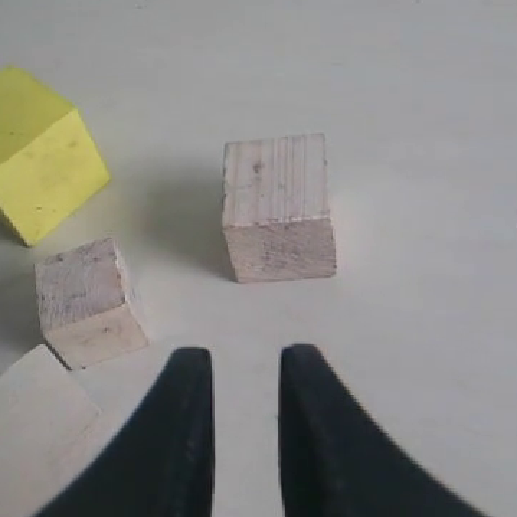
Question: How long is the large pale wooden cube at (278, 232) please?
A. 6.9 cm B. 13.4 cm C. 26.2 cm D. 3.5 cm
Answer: A.

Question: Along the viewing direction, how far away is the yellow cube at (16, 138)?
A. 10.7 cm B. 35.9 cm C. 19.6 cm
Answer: B.

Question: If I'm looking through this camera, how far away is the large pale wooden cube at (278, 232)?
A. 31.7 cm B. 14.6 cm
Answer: A.

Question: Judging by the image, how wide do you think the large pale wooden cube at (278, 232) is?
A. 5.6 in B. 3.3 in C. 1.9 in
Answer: C.

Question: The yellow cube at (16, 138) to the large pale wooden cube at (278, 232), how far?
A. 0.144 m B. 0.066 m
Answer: A.

